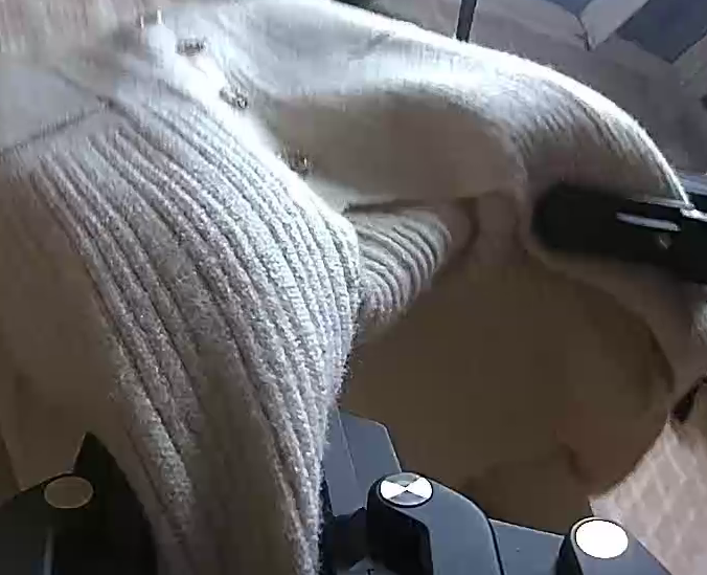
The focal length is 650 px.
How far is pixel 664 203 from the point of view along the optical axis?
168 mm

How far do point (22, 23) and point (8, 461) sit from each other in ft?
0.794

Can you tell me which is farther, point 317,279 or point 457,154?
point 457,154

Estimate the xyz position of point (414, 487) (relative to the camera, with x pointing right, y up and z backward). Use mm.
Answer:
(9, -27, -83)

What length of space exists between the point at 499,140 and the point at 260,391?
3.99 inches

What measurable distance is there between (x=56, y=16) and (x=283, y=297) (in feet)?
1.070

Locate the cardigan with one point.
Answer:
[250, 201]

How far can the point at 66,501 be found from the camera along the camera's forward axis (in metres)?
0.075

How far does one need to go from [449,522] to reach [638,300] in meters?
0.128

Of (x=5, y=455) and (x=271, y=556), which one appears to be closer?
(x=271, y=556)

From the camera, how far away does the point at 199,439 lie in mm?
79

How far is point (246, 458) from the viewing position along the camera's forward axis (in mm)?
79

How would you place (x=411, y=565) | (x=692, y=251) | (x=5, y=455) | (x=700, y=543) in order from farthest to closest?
(x=700, y=543)
(x=5, y=455)
(x=692, y=251)
(x=411, y=565)

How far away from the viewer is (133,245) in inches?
3.30

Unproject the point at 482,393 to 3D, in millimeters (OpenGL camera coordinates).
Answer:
(42, -34, -201)

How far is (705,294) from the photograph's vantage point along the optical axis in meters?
0.176

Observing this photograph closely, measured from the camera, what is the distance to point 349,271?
0.102 metres

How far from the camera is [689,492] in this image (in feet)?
1.754
